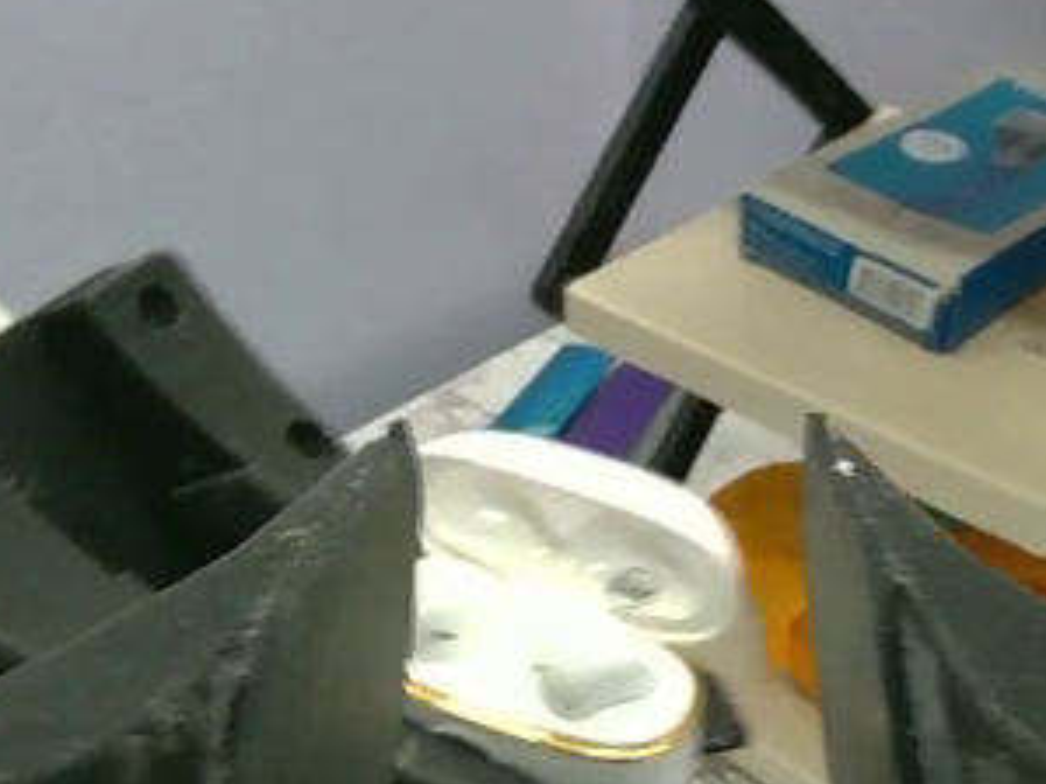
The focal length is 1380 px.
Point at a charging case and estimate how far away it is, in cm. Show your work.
Position in the image: (578, 575)
Opposite edges: (510, 765), (604, 461)
Size in pixels = sqrt((604 - 510)^2 + (765 - 461)^2) = 318 px
Physical size: about 4.2 cm
Distance = focal length * physical size / size in pixels = 1380 * 4.2 / 318 = 18.2 cm
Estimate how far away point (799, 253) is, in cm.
56.9
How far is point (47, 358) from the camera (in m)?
0.211
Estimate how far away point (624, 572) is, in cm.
19.0
